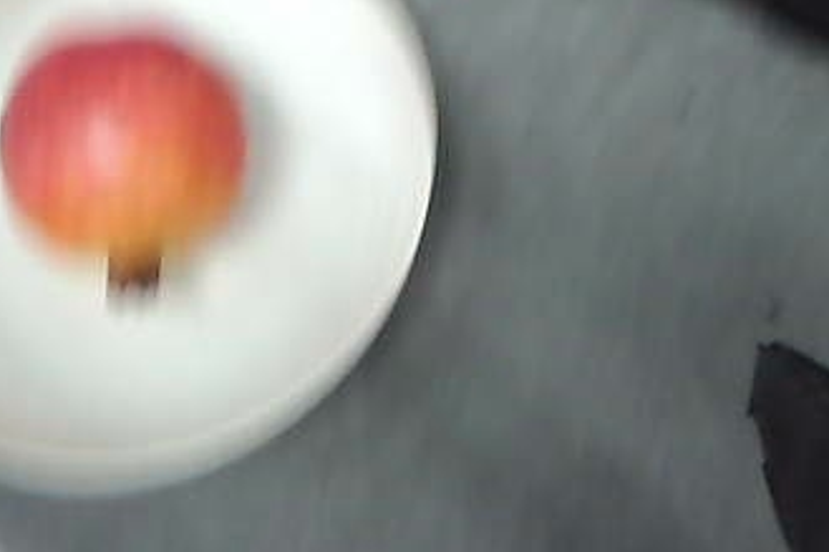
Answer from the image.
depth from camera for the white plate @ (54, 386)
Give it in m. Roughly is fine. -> 0.37 m.
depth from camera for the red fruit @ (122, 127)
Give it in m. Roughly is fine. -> 0.33 m.
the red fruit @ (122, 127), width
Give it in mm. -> 75 mm.
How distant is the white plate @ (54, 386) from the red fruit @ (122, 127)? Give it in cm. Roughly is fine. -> 10 cm.
